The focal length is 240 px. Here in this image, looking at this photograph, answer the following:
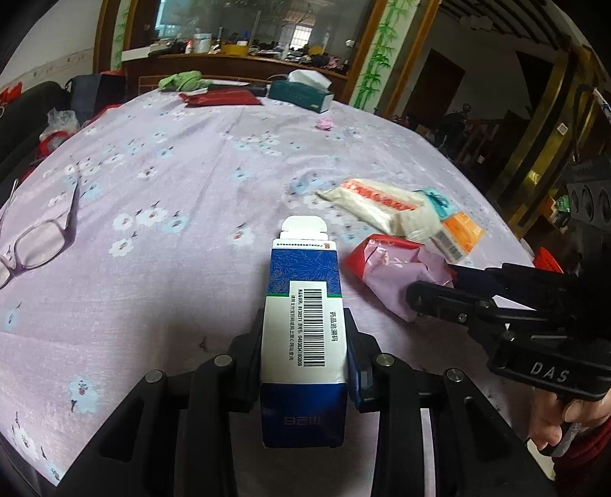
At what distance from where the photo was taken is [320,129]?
1.303 feet

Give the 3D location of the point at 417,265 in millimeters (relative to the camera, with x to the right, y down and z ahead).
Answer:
(68, 10, 132)

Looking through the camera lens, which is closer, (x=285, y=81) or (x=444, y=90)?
(x=285, y=81)

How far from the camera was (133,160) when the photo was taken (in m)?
0.201

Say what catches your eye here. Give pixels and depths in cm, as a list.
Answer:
- lilac flowered tablecloth [171, 298]: 12.1 cm

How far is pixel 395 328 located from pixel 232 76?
3.785 ft

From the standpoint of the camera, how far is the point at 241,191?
0.206 meters

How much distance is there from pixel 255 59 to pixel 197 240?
3.466ft

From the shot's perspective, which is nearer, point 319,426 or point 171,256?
point 319,426

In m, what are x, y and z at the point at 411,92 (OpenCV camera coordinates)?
(2.127, -3.128, 3.629)

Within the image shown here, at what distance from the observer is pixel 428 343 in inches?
5.66

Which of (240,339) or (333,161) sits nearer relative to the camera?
(240,339)

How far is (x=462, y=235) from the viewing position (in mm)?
225

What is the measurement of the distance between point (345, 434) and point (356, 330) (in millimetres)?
60

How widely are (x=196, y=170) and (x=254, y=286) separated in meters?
0.148

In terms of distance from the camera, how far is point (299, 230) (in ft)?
0.457

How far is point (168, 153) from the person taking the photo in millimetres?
225

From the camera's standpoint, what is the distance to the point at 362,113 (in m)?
0.647
